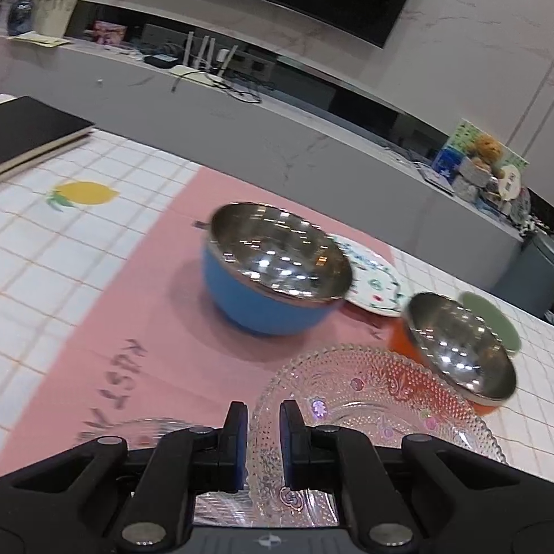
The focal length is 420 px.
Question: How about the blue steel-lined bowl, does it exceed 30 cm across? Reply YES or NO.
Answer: NO

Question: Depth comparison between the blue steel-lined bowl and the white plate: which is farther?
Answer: the white plate

